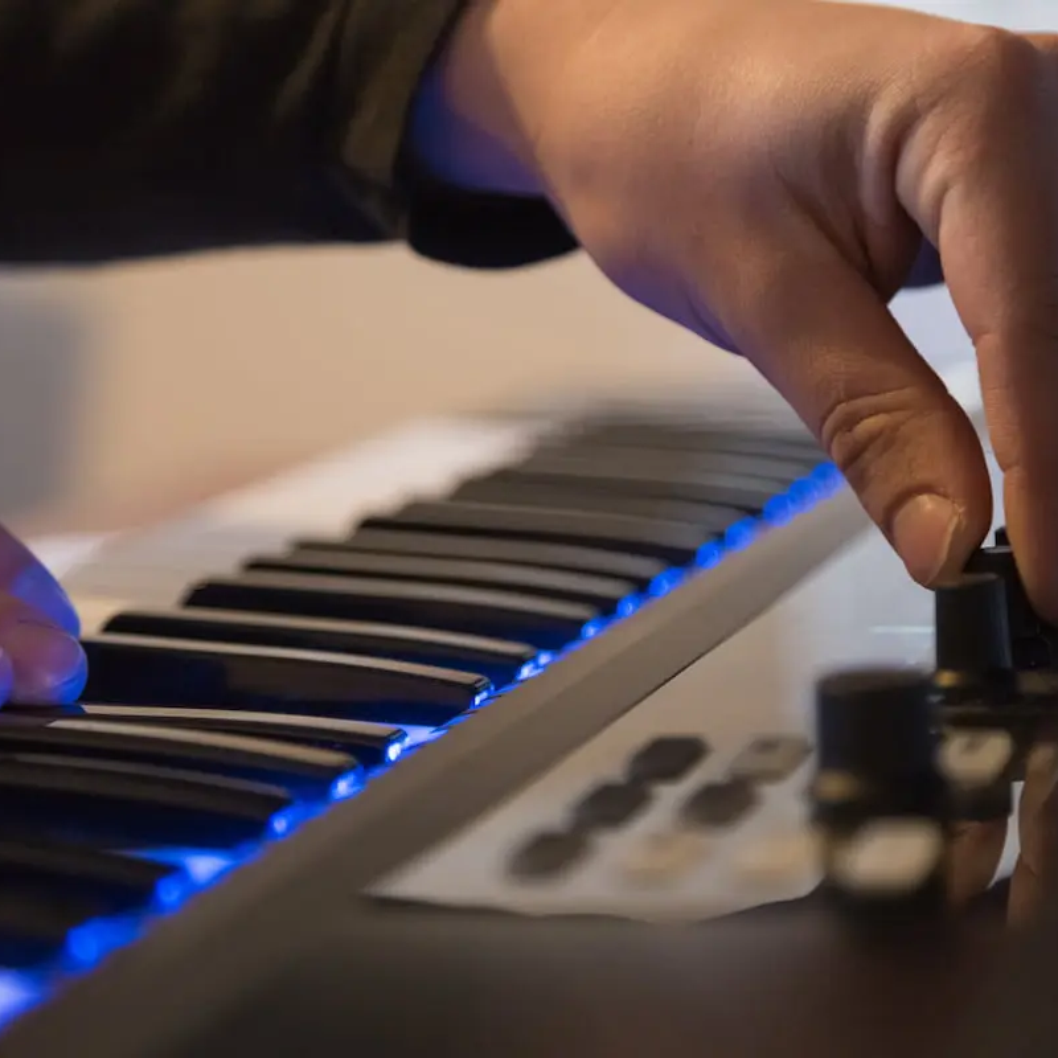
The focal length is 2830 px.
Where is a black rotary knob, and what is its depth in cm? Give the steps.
Location: (874, 722)
Opposite edges: (817, 716), (934, 726)
Span in pixels = √((934 − 817)² + (726 − 716)²) = 117 px
True span ≈ 1.5 cm
Depth = focal length × true span / span in pixels = 2830 × 1.5 / 117 = 36.3 cm
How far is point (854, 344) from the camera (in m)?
0.451
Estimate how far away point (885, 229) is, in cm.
46.9
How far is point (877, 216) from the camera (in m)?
0.468
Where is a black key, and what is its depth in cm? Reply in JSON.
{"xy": [118, 747], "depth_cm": 40.3}
